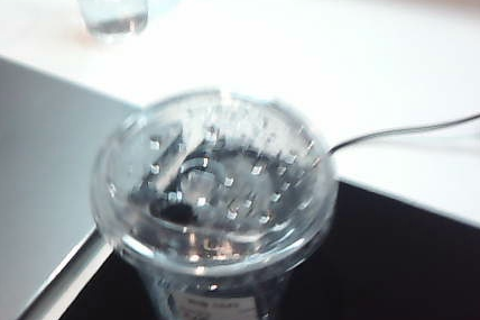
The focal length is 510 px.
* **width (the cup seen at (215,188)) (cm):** 8.6
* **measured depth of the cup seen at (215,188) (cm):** 18.7
